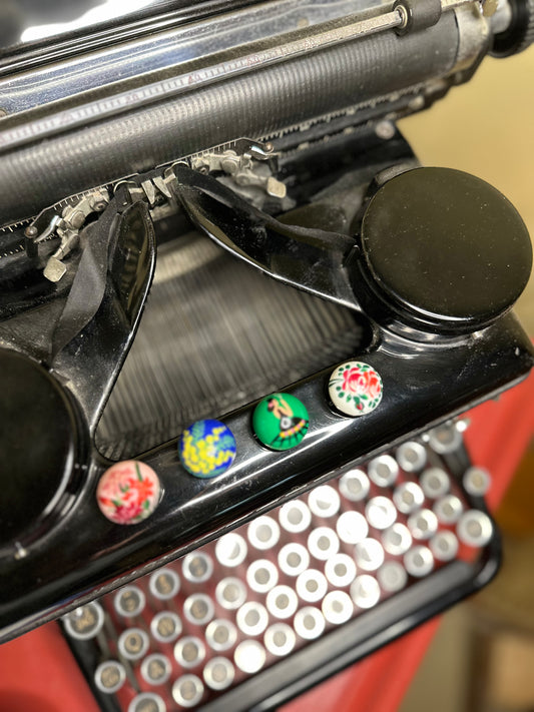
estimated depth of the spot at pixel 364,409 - 32.3 cm
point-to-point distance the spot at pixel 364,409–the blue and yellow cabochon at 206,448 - 5.7 cm
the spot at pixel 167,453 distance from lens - 31.6 cm
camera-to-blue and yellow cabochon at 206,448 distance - 30.6 cm
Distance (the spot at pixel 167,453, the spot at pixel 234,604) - 10.3 cm
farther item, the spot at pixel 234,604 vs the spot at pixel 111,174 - the spot at pixel 234,604
